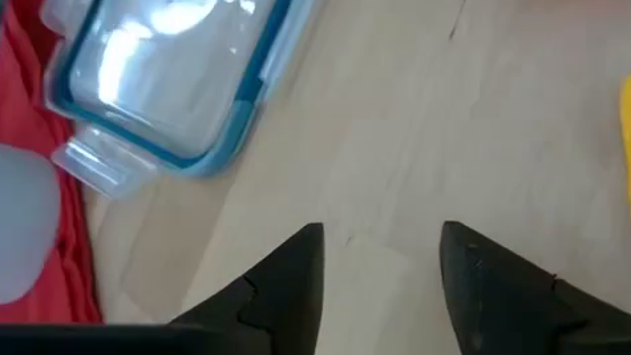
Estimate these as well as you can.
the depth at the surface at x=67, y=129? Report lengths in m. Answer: Maybe 0.26 metres.
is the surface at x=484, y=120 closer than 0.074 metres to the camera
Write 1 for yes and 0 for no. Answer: 0
